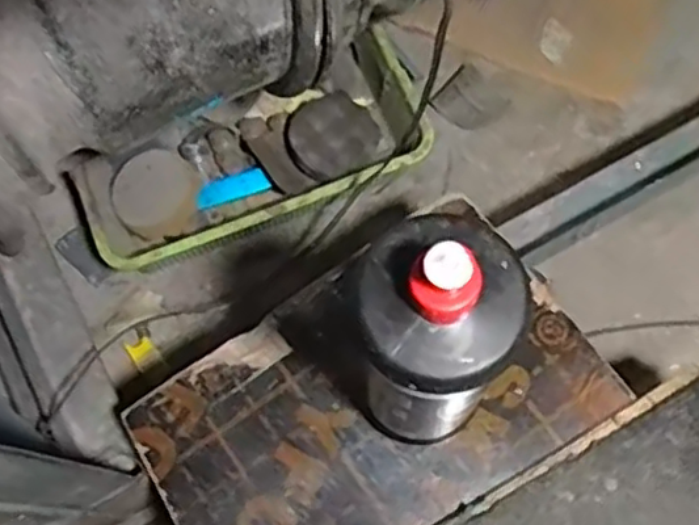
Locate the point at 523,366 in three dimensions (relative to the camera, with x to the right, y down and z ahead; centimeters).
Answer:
(12.4, 7.4, 58.0)

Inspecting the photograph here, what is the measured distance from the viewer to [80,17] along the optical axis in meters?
0.393

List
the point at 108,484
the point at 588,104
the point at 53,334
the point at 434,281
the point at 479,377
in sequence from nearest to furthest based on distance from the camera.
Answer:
the point at 434,281, the point at 479,377, the point at 108,484, the point at 53,334, the point at 588,104

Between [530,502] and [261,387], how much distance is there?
0.200 metres

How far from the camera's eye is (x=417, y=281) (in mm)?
337

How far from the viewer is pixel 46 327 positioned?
659 mm

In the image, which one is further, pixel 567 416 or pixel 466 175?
pixel 466 175

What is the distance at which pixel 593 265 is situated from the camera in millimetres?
786

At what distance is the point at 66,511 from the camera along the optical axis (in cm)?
55.9

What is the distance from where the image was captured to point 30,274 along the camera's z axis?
68.7cm

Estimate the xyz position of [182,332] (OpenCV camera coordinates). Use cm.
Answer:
(-15.9, 6.7, 77.5)

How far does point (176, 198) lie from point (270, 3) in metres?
0.369

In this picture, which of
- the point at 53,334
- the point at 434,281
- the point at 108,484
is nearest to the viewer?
the point at 434,281

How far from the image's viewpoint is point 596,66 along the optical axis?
35.37 inches

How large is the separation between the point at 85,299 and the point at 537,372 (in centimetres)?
46.9

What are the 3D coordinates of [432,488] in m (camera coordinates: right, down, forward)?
(0.057, 0.155, 0.557)

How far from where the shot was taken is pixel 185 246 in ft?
2.333

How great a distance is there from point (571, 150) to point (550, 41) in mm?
140

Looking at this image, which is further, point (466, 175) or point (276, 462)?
point (466, 175)

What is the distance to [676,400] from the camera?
56.6 cm

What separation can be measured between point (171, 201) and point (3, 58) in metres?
0.386

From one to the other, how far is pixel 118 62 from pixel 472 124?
47.9 cm
